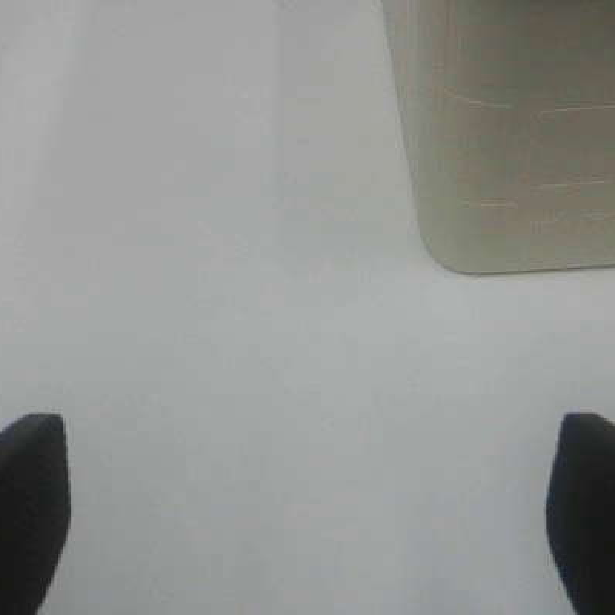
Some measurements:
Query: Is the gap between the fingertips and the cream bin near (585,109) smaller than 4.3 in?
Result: no
